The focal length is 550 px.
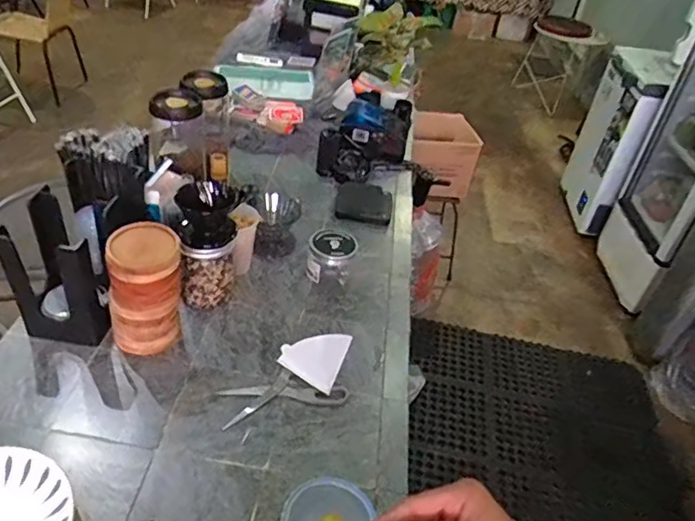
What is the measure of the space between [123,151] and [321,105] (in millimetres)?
959

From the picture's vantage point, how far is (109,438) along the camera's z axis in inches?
29.54

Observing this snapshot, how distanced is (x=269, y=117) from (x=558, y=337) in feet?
5.894

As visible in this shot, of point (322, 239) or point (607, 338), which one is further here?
point (607, 338)

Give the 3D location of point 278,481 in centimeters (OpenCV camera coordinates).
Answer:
(-9.2, 29.0, 72.7)

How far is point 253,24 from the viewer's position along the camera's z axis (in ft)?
7.198

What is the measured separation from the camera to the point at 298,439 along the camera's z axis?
2.552 ft

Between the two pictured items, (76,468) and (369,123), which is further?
(369,123)

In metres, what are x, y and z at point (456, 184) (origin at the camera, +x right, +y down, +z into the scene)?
(0.500, -0.352, 2.571)

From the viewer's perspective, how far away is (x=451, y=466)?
6.322 feet

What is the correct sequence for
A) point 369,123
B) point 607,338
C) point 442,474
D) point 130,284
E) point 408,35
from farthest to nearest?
point 607,338, point 442,474, point 408,35, point 369,123, point 130,284

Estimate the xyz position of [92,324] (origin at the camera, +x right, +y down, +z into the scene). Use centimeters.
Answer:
(-38.8, 9.7, 82.7)

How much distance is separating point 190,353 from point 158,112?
19.23 inches

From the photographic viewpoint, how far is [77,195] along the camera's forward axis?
0.942m

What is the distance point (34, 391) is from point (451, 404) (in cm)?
165.6

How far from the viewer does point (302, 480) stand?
73.0cm

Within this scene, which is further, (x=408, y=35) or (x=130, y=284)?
(x=408, y=35)

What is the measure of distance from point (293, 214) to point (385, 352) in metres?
0.359

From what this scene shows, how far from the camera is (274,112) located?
4.867 feet

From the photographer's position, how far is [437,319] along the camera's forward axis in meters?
2.650

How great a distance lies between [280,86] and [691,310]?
1.832 metres

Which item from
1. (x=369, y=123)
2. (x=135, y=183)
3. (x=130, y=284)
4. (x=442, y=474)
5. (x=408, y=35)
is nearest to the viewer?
(x=130, y=284)

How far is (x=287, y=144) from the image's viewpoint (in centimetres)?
146.3
